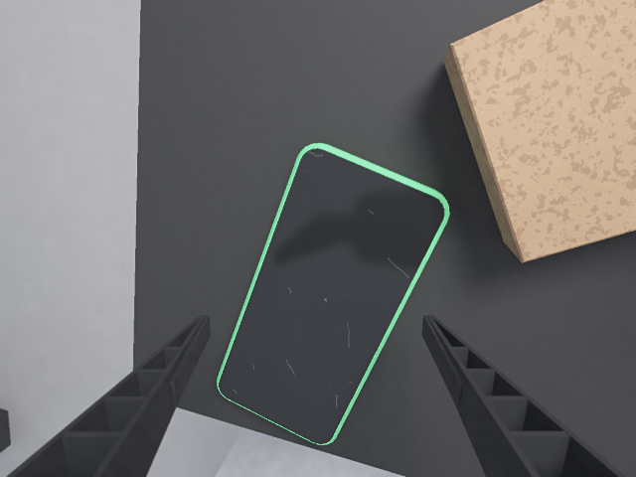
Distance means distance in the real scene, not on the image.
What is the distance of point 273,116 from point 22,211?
1224 millimetres

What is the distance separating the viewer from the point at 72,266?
1.12 m

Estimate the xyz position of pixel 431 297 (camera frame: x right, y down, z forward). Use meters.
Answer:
(0.053, 0.028, 0.187)

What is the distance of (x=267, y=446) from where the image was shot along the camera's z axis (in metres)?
0.53

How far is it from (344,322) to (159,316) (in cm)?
10.6

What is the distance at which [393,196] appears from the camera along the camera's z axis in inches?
6.75

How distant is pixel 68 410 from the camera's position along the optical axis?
4.146ft

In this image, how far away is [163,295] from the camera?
8.67 inches

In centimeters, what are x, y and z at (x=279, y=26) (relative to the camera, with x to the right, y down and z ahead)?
(-1.6, -9.1, 17.2)

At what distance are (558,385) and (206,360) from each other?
177mm

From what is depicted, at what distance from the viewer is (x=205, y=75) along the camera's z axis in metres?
0.18

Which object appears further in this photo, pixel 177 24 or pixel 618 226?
pixel 177 24

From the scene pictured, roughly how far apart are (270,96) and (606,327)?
178 millimetres

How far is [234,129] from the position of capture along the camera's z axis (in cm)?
18.8

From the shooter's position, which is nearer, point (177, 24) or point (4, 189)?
point (177, 24)

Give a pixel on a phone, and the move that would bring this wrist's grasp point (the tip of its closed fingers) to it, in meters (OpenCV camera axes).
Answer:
(328, 289), offset (0.006, -0.009, 0.033)

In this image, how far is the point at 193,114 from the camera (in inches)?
7.51

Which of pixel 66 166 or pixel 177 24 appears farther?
pixel 66 166
